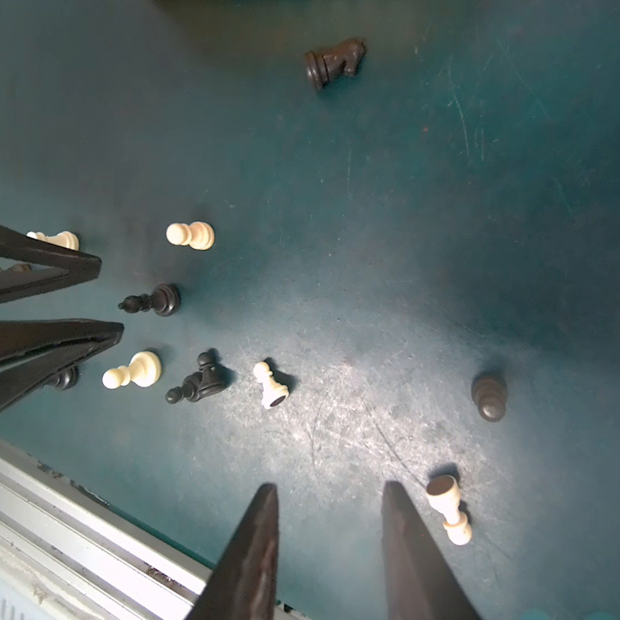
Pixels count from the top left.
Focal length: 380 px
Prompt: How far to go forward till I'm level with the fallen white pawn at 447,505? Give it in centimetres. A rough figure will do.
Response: ~6 cm.

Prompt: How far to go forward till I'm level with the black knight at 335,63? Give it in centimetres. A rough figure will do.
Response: ~16 cm.

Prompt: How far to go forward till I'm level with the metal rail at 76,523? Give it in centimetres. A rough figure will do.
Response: ~12 cm.

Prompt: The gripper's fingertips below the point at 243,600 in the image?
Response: No.

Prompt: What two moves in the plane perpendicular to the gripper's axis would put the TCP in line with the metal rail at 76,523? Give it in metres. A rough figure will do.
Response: Left 0.18 m, down 0.18 m.

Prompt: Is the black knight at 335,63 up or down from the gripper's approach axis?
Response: Up.

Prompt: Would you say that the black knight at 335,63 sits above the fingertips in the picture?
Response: Yes.

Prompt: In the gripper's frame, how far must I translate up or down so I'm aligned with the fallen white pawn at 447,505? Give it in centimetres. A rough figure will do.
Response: Down 8 cm.

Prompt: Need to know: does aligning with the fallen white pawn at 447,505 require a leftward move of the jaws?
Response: No.

